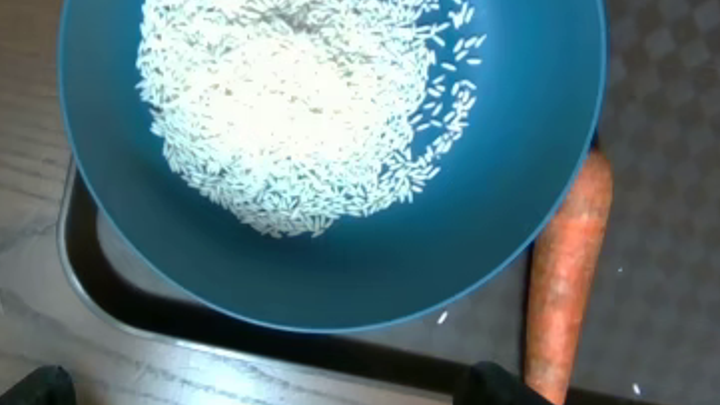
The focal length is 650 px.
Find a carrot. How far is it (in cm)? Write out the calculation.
Pixel: (567, 248)
Opposite edges: (531, 267), (591, 282)
Span in pixels = √((591 - 531)² + (282 - 267)²) = 62 px
True span ≈ 2.6 cm
Depth = focal length × true span / span in pixels = 650 × 2.6 / 62 = 27.3 cm
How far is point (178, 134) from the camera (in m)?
0.283
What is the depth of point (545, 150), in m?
0.262
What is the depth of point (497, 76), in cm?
28.1
